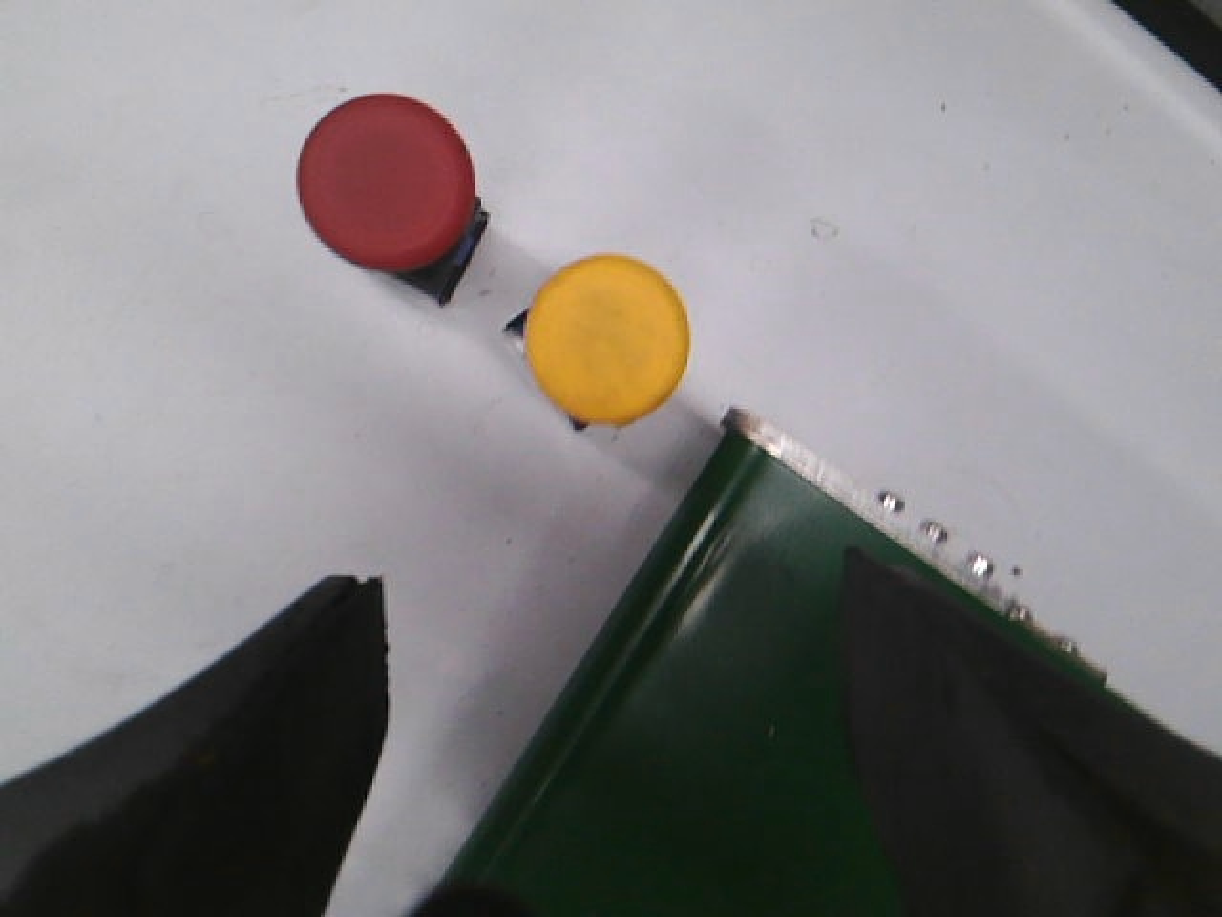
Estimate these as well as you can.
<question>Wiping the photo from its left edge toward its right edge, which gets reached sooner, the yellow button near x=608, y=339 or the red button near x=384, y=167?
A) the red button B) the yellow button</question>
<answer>A)</answer>
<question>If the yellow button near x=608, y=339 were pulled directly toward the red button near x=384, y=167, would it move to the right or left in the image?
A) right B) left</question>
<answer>B)</answer>
